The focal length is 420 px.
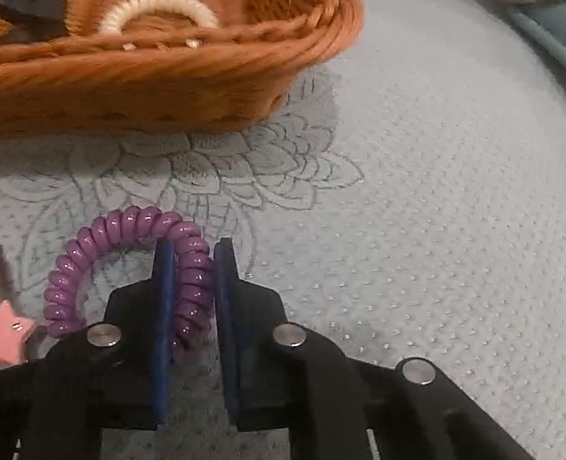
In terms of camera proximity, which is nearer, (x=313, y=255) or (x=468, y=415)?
(x=468, y=415)

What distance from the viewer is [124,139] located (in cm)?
16.2

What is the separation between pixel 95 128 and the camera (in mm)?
153

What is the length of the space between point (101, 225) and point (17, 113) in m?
0.06

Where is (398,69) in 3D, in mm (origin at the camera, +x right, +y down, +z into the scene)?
(64, -81, 207)

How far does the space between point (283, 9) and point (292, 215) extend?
8.7 centimetres

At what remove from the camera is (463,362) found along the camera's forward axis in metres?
0.13

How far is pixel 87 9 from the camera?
199 millimetres

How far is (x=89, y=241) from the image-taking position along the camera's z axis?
126 millimetres

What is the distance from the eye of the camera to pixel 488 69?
0.740 ft

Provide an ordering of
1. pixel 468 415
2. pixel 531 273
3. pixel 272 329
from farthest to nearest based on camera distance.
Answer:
pixel 531 273 > pixel 272 329 > pixel 468 415

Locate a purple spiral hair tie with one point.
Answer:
(121,256)

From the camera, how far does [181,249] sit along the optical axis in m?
0.12

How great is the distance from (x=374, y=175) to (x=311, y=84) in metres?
0.06

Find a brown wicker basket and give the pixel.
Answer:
(73, 91)

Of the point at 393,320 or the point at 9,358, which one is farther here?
the point at 393,320

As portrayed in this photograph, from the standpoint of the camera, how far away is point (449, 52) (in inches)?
8.93

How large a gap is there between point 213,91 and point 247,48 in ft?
0.10

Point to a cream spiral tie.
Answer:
(158,12)

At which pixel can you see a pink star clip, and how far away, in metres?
[1,331], 0.104 metres

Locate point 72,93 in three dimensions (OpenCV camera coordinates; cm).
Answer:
(-7.0, -4.5, 12.3)
